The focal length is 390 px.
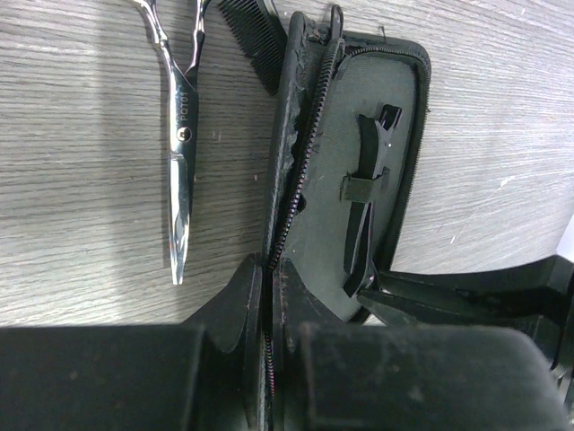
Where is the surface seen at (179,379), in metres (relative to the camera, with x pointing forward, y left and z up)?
(0.037, 0.010, -0.016)

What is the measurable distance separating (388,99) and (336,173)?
54mm

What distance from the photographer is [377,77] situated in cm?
22.0

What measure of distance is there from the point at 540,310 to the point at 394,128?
0.417 ft

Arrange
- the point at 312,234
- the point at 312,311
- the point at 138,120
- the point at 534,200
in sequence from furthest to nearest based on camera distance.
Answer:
the point at 534,200
the point at 312,234
the point at 138,120
the point at 312,311

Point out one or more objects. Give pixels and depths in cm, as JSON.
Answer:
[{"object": "clip", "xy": [359, 233], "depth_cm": 24.7}, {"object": "case", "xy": [394, 117], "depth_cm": 23.0}, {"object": "comb", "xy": [255, 40], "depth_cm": 17.0}]

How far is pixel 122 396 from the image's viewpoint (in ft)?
0.10

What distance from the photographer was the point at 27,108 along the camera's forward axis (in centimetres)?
12.9

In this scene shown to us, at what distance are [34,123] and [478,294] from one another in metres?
0.24

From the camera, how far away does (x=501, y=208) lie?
42.1cm

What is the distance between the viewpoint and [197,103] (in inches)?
6.09

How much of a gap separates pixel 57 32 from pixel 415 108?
0.660ft

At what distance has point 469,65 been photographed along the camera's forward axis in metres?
0.28

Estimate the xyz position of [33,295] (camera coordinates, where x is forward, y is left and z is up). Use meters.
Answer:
(0.155, 0.105, -0.033)

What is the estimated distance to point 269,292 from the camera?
0.13 meters

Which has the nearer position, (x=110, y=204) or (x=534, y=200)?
(x=110, y=204)

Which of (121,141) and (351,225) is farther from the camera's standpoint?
(351,225)

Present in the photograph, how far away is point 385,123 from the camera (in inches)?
9.10
